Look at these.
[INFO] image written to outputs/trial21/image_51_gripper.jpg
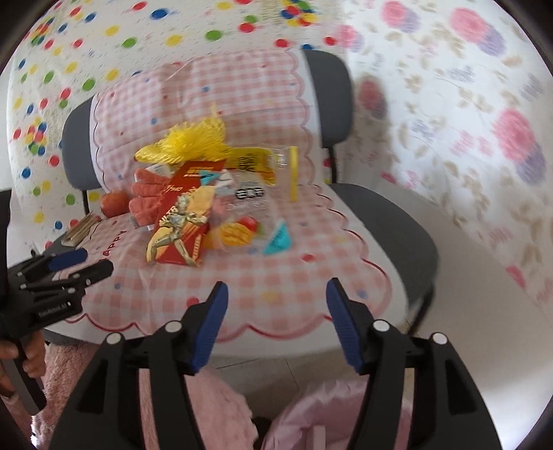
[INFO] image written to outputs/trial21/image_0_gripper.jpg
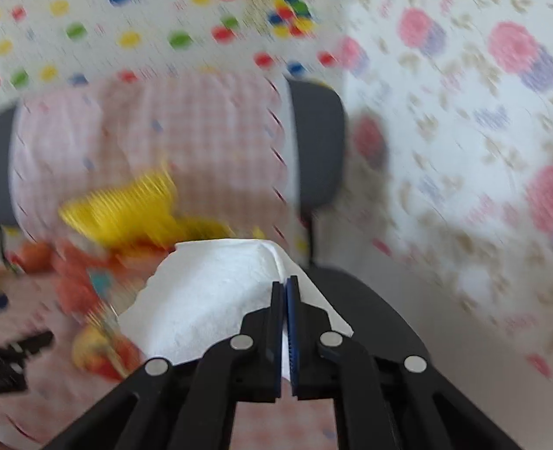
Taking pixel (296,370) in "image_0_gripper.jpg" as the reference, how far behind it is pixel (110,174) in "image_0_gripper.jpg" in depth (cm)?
Pixel (110,174) in "image_0_gripper.jpg" is 31 cm farther back.

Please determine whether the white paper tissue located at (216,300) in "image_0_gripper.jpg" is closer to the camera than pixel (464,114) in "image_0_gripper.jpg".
Yep

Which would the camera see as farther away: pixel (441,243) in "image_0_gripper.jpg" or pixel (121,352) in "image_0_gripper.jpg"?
I'd go with pixel (441,243) in "image_0_gripper.jpg".

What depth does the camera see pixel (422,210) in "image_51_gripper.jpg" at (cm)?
It's 50 cm away.

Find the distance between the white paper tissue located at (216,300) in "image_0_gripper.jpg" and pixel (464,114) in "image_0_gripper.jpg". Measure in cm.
Roughly 54 cm.

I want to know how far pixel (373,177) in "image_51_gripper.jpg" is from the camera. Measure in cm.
That's 68 cm.

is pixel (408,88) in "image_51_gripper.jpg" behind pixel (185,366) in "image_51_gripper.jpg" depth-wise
Yep

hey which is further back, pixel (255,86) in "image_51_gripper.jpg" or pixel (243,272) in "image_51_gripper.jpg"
Pixel (255,86) in "image_51_gripper.jpg" is more distant.

